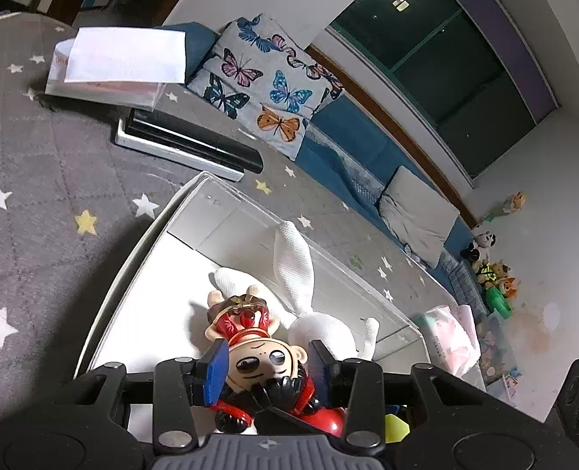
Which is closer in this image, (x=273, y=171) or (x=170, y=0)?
(x=273, y=171)

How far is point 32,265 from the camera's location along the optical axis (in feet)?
0.516

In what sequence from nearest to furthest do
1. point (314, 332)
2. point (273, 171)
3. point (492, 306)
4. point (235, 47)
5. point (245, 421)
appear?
1. point (245, 421)
2. point (314, 332)
3. point (273, 171)
4. point (235, 47)
5. point (492, 306)

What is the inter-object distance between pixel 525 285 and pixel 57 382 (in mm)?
2596

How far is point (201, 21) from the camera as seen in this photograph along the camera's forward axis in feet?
5.053

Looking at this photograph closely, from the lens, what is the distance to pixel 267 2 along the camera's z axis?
1495 millimetres

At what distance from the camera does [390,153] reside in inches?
76.57

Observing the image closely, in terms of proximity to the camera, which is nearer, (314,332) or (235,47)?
(314,332)

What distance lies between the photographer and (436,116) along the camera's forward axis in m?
2.523

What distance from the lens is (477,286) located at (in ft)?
6.810

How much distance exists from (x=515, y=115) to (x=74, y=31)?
334.7cm

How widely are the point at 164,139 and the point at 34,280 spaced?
0.647 feet

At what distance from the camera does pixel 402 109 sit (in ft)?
7.595

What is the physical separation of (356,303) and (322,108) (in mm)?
1566

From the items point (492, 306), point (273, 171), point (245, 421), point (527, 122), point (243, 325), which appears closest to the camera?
point (245, 421)

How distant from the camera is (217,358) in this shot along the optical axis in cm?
11.5

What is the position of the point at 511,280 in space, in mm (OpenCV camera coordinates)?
(1691, 293, 1994)

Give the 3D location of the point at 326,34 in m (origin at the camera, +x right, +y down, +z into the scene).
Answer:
(0.280, -1.446, 1.968)

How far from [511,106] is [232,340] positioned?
10.875 feet

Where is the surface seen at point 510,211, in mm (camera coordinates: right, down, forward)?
(1893, -253, 2278)

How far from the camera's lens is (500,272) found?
2.103 m

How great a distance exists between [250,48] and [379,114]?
1110 millimetres

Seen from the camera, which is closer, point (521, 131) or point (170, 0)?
point (170, 0)
